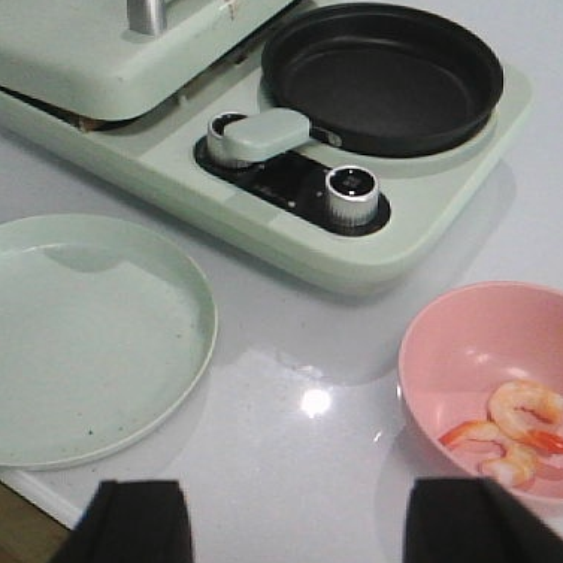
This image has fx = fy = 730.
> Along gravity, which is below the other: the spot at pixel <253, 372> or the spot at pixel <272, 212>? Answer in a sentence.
It's the spot at pixel <253, 372>.
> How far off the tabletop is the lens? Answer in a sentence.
The camera is at 35.5 centimeters.
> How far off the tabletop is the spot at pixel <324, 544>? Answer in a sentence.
It's 0.0 centimeters up.
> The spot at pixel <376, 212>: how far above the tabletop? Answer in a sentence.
It's 6.4 centimeters up.
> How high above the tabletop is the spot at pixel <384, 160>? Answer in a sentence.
Its height is 6.2 centimeters.
